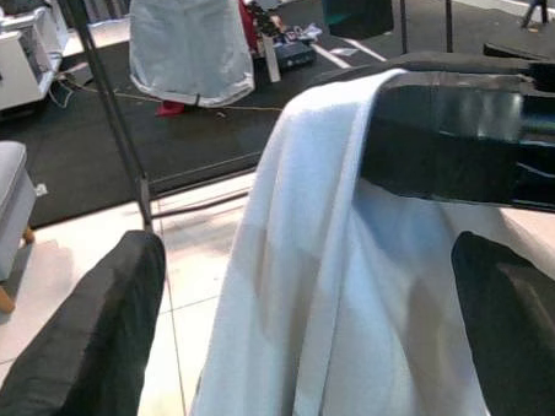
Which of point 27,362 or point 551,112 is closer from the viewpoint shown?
point 27,362

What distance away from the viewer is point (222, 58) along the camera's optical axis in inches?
46.18

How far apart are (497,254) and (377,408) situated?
6.1cm

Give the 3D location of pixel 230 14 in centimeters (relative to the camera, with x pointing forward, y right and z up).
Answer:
(114.7, -10.8, 44.8)

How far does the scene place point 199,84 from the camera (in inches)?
46.87

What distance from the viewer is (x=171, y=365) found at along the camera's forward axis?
112.2cm

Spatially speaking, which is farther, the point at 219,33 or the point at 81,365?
the point at 219,33

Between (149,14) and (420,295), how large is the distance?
116.7 centimetres

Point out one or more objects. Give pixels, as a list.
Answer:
- garment (275, 264)

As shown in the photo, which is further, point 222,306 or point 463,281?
point 222,306

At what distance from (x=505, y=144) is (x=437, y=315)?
0.168ft

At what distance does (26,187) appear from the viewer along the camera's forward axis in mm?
1315

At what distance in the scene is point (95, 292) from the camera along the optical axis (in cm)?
7.8

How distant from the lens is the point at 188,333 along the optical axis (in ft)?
3.76

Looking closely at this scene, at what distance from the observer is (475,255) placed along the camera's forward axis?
0.09 meters

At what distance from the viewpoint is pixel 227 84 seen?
119.6 centimetres

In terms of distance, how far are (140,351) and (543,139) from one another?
9.5cm

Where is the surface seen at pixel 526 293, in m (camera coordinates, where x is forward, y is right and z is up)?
(0.080, 0.039, -0.013)
